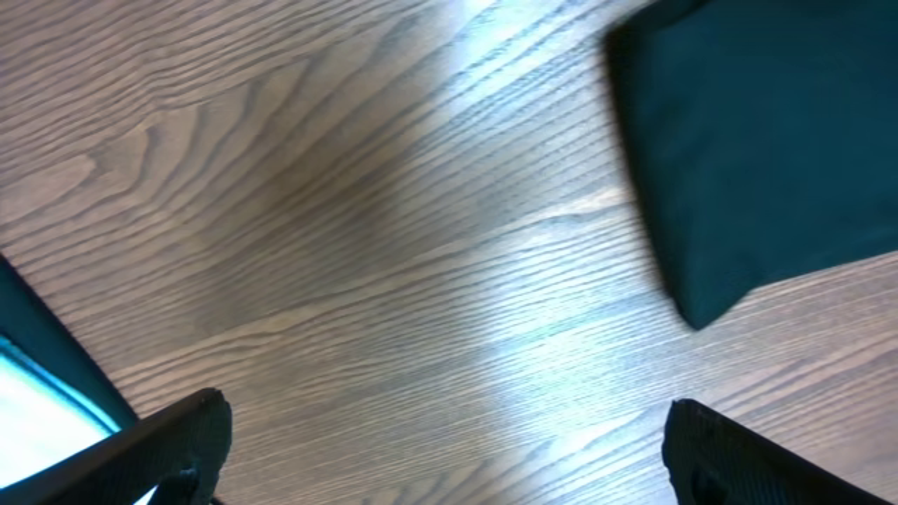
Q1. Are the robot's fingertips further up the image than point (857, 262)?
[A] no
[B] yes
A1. A

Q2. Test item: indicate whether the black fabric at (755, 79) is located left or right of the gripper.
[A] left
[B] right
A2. B

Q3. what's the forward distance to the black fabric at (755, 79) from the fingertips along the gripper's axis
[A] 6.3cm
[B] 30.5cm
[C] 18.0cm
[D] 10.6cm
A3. C

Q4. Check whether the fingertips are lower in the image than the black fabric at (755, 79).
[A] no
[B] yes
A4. B

